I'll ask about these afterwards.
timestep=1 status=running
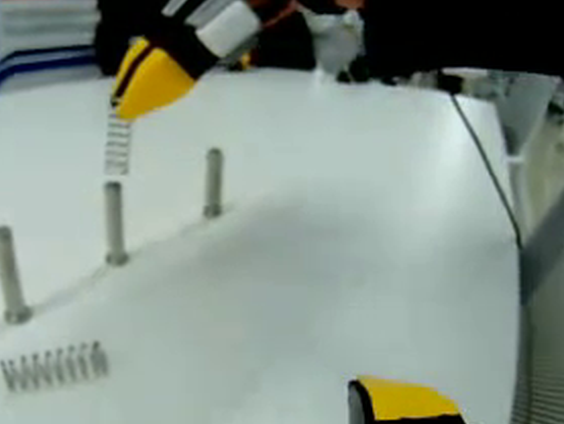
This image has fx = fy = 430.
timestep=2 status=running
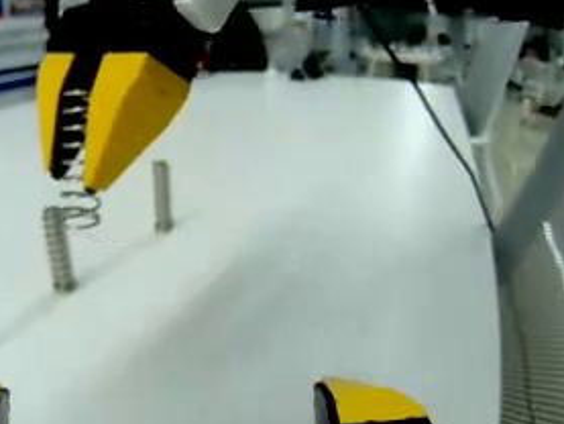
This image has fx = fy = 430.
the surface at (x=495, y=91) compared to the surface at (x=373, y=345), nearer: The surface at (x=373, y=345)
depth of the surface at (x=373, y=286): 11.3in
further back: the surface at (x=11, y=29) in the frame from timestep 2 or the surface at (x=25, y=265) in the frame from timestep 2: The surface at (x=11, y=29) in the frame from timestep 2
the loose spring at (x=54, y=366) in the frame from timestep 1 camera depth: 7.3in
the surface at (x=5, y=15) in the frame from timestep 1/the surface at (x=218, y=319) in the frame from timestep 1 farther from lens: The surface at (x=5, y=15) in the frame from timestep 1
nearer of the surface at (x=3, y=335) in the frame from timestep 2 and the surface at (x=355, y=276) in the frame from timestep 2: The surface at (x=3, y=335) in the frame from timestep 2
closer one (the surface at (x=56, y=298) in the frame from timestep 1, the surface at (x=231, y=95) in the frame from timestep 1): The surface at (x=56, y=298) in the frame from timestep 1
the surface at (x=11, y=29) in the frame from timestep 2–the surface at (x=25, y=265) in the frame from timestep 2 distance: 95.6in
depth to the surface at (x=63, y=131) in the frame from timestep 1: 23.8in
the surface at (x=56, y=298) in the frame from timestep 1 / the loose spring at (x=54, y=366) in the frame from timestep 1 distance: 2.4in
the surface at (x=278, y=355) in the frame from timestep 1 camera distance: 8.8in
